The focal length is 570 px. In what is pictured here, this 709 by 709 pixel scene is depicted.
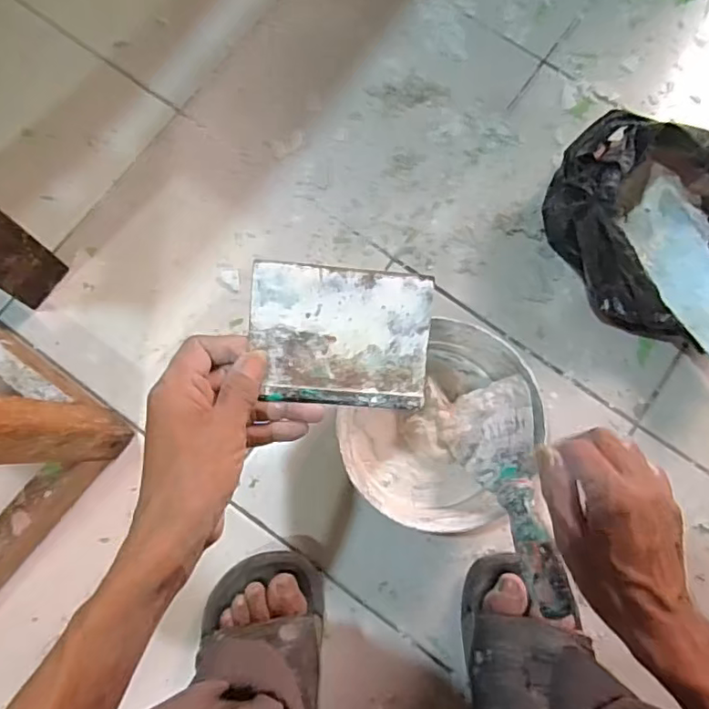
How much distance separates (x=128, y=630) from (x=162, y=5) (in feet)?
2.24

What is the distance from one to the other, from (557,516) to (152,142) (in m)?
0.57

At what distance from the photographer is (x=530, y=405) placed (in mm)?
504

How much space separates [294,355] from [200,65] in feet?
1.52

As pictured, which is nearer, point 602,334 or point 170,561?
point 170,561

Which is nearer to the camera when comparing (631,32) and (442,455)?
(442,455)

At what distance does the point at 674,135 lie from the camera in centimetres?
51.5

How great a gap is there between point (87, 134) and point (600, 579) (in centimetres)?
66.4

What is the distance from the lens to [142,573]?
289 mm

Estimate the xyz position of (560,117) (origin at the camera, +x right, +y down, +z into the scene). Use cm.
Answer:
(23.5, -27.0, 64.6)

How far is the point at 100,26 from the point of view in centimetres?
66.3

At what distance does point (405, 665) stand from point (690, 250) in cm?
49.6

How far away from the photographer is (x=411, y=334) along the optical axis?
379mm

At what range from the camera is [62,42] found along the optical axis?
657mm

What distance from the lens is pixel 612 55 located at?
673mm

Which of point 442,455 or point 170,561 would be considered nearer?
point 170,561

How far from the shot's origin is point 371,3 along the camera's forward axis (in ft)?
2.23

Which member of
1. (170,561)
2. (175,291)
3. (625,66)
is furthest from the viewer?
(625,66)

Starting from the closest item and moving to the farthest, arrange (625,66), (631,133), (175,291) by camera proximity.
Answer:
(631,133) < (175,291) < (625,66)

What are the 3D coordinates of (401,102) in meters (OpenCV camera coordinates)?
(0.054, -0.288, 0.651)

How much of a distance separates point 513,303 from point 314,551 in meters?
0.33

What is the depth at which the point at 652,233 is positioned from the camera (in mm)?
590

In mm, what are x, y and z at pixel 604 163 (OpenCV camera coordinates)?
(227, -173, 515)
